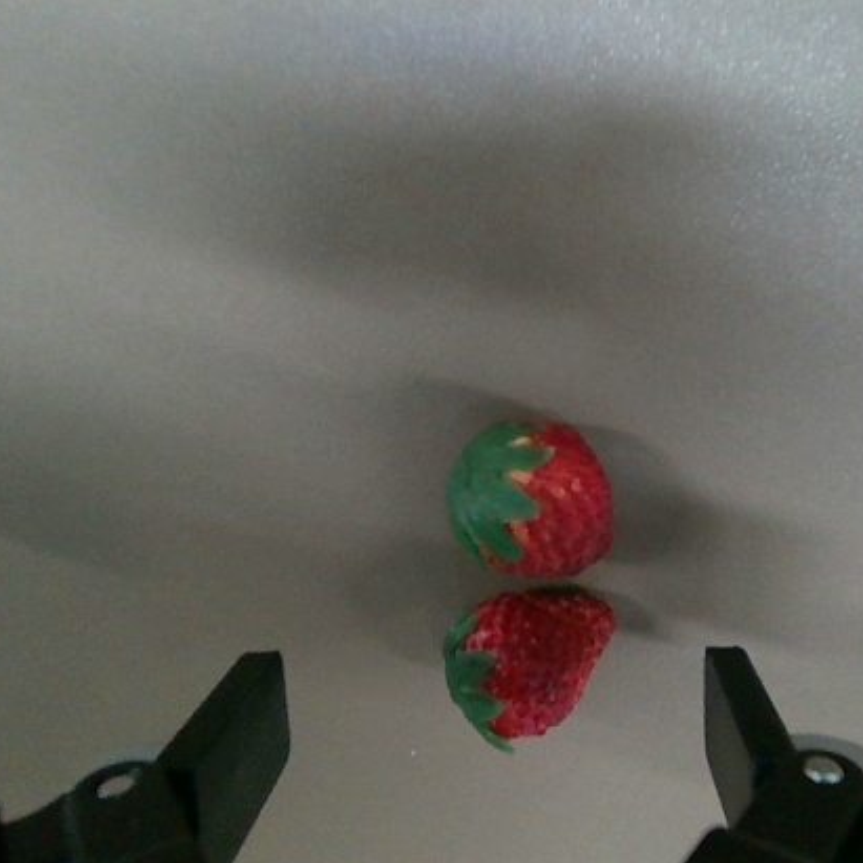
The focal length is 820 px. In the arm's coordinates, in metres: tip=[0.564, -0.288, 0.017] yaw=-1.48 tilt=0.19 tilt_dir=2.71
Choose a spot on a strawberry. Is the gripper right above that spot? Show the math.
Strawberry: pixel (519, 656)
Spot straight below the gripper: (502, 679)
Gap right in the image ≈ 0.003 m
Gap up in the image ≈ 0.005 m
Image right, in the arm's axes = (cos(yaw), sin(yaw)) = (cos(-1.48), sin(-1.48)) = (0.091, -0.996)
Image up, in the arm's axes = (-sin(yaw), cos(yaw)) = (0.996, 0.091)
Move = gap right × image right + gap up × image up = 0.003 × (0.091, -0.996) + 0.005 × (0.996, 0.091) = (0.005, -0.003) m
New position = tip + move = (0.564, -0.288) + (0.005, -0.003) = (0.569, -0.291) m
Length of the move = √(0.005² + (-0.003)²) = 0.006 m
Lined up (within 0.02 m)? 0.006 < 0.02, so yes
